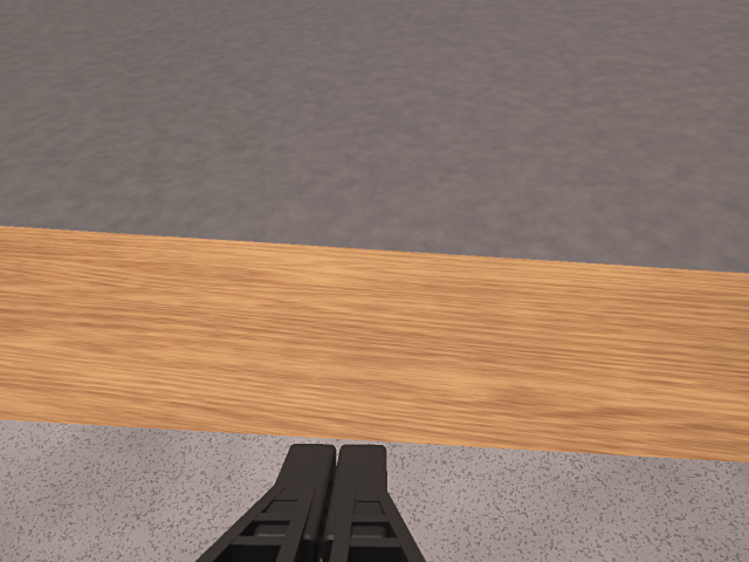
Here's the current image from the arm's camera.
Question: Would you say point (455, 381) is left or right of the gripper?
A: right B: left
Answer: A

Question: Would you say point (185, 322) is left or right of the gripper?
A: right B: left
Answer: B

Question: Would you say point (162, 385) is left or right of the gripper?
A: right B: left
Answer: B

Question: How far is point (185, 322) from me, looking through this camera?
A: 29.4 cm B: 17.1 cm
Answer: A

Question: How much further along its pointing direction must the tool tip go to reach the level of point (162, 385)?
A: 12.1 cm B: 25.4 cm
Answer: A

Question: find the forward offset of point (455, 381) from the fingertips along the approach axis
A: 7.4 cm B: 11.3 cm
Answer: B

